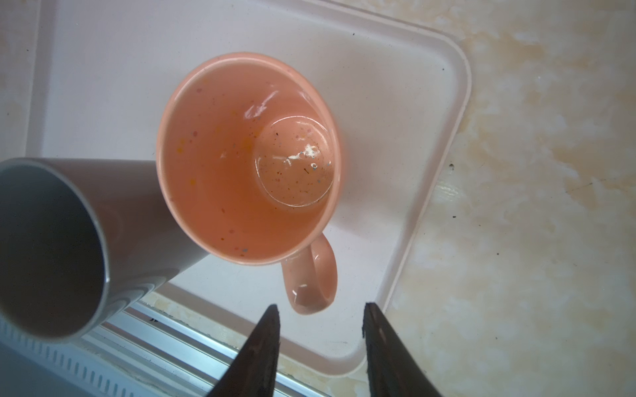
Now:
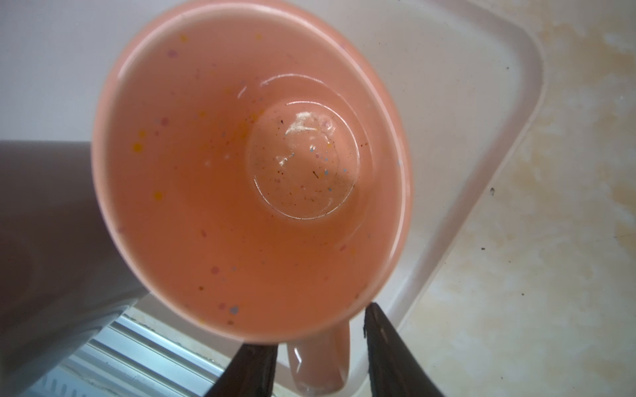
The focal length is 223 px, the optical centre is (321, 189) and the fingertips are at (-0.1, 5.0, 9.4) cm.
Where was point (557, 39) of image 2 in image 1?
[478, 42]
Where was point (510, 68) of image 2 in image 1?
[445, 69]
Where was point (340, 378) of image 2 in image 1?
[322, 297]
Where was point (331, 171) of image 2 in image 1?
[318, 166]
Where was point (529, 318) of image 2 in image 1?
[509, 276]
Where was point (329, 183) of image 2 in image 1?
[317, 176]
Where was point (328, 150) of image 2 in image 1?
[314, 150]
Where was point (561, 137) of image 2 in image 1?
[499, 115]
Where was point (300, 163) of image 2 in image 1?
[293, 163]
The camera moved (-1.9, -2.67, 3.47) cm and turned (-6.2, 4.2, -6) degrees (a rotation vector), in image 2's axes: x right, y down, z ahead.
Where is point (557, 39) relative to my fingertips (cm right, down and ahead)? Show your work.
In image 1: (478, 42)
Lens distortion: small
Corrected for the turn = (478, 42) rotated by (6.2, -4.2, 6) degrees = (481, 31)
Parallax in x = 481 - 557 = -76 px
Pixels from centre = 481 - 321 = 160 px
Depth = (focal length · move right - pixels from centre · move ahead) / parallax = (223 · (-1.9) - 160 · 3.47) / (-76) = (-423.7 - 555.2) / (-76) = -978.9 / (-76) = 12.9 cm
Right of the camera ≈ 13.8 cm
Down from the camera ≈ -8.2 cm
Offset = (right, down, depth) - fingertips = (13.8, -8.2, 12.9) - (-0.1, 5.0, 9.4) = (13.9, -13.2, 3.5) cm
Would the fingertips close on that exact spot? no
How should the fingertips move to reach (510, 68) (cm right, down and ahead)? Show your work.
In image 1: (445, 69)
Lens distortion: small
Corrected for the turn = (445, 69) rotated by (6.2, -4.2, 6) degrees = (445, 55)
Parallax in x = 445 - 510 = -65 px
Pixels from centre = 445 - 321 = 124 px
Depth = (focal length · move right - pixels from centre · move ahead) / parallax = (223 · (-1.9) - 124 · 3.47) / (-65) = (-423.7 - 430.28) / (-65) = -853.98 / (-65) = 13.1 cm
Right of the camera ≈ 11.2 cm
Down from the camera ≈ -6.7 cm
Offset = (right, down, depth) - fingertips = (11.2, -6.7, 13.1) - (-0.1, 5.0, 9.4) = (11.3, -11.7, 3.7) cm
Would the fingertips close on that exact spot? no
